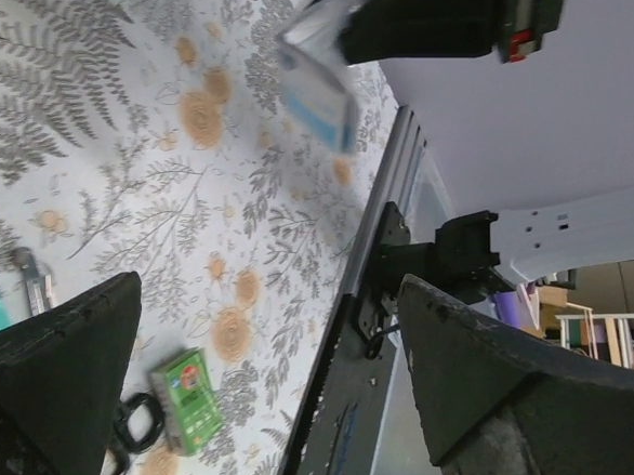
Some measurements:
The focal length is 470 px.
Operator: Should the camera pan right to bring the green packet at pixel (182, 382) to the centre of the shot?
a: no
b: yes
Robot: a
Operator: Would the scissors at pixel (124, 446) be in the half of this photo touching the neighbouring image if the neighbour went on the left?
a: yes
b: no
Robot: a
